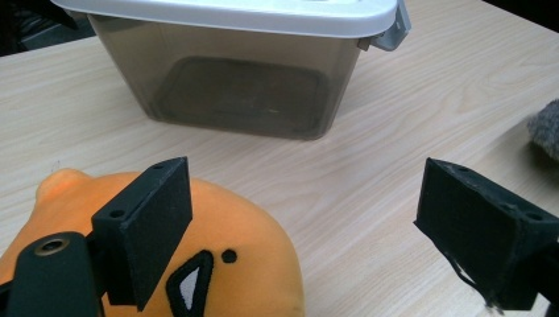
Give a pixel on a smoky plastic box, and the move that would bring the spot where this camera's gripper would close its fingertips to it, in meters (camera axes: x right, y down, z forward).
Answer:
(231, 85), offset (-0.049, -0.068, 0.122)

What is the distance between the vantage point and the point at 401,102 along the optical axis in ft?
1.08

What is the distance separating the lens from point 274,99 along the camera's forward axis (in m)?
0.24

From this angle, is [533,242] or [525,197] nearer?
[533,242]

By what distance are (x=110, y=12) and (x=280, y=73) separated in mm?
118

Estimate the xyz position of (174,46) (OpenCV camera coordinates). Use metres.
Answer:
(-0.078, -0.083, 0.211)

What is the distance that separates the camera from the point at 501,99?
0.34 m

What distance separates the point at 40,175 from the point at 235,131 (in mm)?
176

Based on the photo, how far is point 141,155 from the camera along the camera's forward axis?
26.7cm

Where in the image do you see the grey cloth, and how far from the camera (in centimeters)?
(545, 130), 24.4 centimeters

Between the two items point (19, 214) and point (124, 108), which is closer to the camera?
point (19, 214)

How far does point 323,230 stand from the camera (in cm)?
22.8

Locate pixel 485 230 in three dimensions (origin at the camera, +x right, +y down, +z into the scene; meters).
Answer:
(0.051, 0.018, 0.070)

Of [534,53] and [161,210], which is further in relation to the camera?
[534,53]

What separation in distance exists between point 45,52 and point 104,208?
16.59 inches

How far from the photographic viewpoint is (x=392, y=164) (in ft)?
0.89

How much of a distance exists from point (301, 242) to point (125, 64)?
0.20 m

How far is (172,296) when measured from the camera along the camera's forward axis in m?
0.10

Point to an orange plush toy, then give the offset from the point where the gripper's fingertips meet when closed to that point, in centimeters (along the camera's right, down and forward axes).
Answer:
(255, 271), offset (-1.9, 3.6, -0.4)

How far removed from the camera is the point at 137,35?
206mm
